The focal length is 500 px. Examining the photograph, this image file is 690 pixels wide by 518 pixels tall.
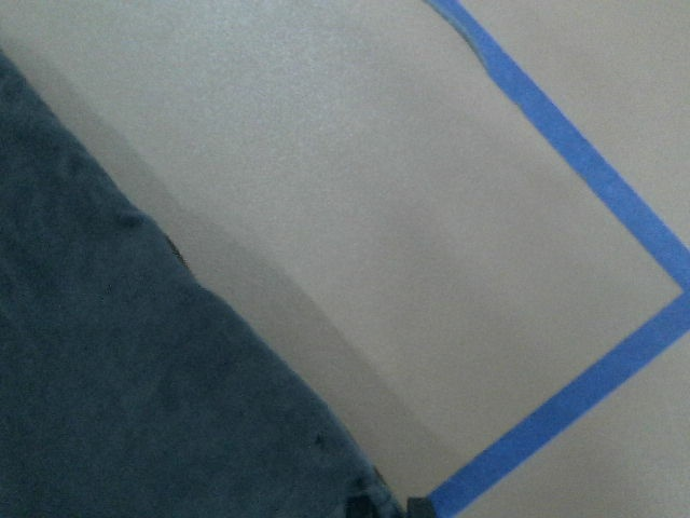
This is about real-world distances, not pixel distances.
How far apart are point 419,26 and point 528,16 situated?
3.8 centimetres

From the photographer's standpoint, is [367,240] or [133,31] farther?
[133,31]

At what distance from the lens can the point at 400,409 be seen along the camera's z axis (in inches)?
6.54

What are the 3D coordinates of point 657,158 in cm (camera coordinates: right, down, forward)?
(10.4, -3.3, 16.6)

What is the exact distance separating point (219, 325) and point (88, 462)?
66 mm

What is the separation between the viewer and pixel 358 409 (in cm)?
16.8

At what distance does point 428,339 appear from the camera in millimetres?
168

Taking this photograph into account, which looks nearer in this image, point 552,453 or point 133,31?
point 552,453

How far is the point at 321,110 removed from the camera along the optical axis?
0.18m

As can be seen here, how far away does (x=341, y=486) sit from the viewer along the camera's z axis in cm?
15.6

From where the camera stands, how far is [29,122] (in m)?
0.19

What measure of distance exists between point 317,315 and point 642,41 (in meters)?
0.15

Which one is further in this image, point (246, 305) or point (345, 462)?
point (246, 305)

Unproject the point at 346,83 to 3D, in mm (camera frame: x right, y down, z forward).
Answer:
(0, -63, 182)

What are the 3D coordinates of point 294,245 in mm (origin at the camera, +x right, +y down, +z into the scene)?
(-18, -4, 177)

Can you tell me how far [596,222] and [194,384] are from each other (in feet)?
0.48

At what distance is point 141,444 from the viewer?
16.9 centimetres

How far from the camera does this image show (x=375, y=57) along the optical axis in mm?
182

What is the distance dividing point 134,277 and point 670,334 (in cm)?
18.0

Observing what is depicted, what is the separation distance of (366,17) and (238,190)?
79 mm

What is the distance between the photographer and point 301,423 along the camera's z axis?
0.16 metres
